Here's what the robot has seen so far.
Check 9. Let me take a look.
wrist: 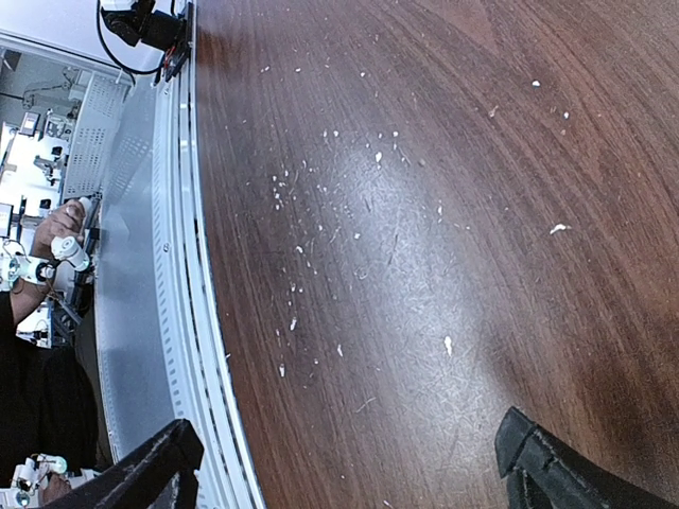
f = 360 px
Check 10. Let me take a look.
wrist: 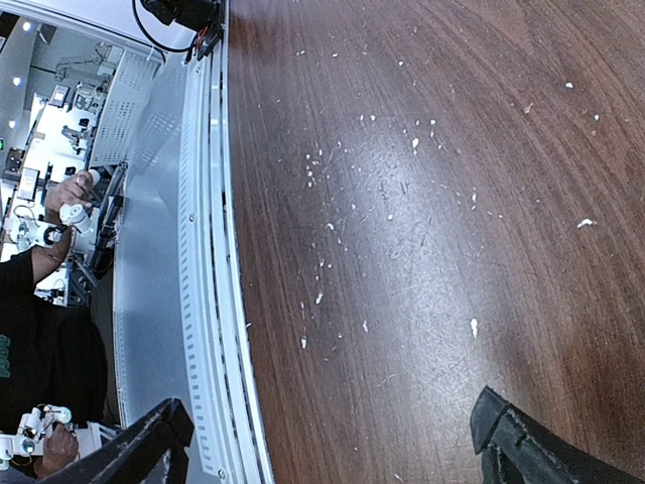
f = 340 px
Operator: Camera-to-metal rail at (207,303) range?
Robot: 32.2 centimeters.
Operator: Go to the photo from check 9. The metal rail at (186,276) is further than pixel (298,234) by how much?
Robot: 10.7 centimeters.
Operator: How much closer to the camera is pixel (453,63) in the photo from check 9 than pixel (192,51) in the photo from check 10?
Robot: 38.2 centimeters.
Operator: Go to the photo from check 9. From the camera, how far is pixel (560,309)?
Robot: 12.1 centimeters.
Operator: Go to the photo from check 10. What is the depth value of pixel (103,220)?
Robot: 86.9 centimeters.
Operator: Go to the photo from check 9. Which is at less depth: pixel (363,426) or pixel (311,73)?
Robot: Pixel (363,426).
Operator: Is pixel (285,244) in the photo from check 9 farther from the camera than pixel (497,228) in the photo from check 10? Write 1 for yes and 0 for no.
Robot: 1
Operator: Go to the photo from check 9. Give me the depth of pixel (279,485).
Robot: 21.3 centimeters.
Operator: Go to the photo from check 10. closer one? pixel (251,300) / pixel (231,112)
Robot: Pixel (251,300).
